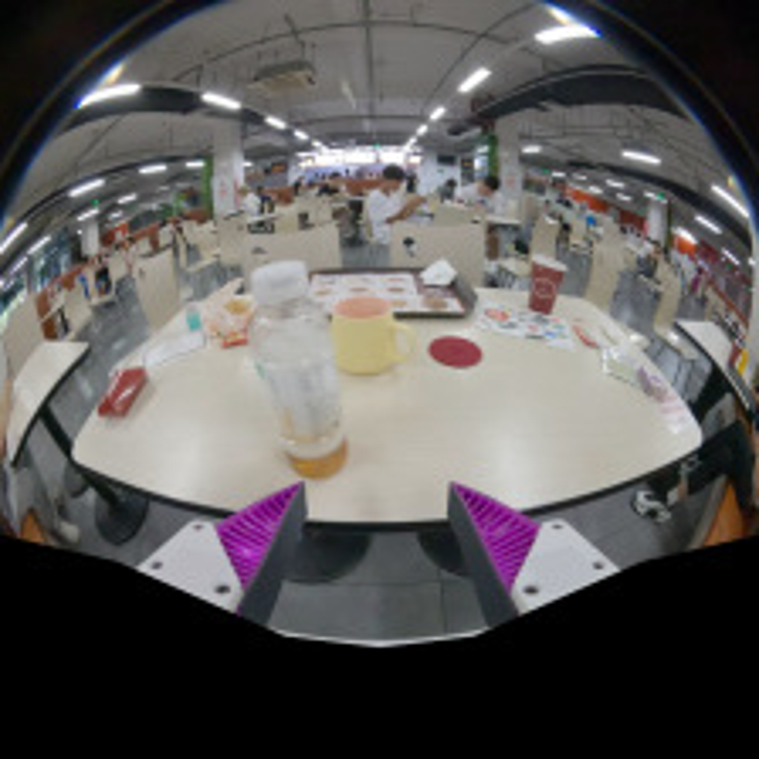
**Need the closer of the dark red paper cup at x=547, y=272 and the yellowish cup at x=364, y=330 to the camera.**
The yellowish cup

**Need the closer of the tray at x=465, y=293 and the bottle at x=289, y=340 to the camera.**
The bottle

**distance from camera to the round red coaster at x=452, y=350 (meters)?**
0.476 m

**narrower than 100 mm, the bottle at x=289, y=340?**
Yes

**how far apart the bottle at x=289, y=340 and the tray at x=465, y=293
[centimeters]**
52.0 cm

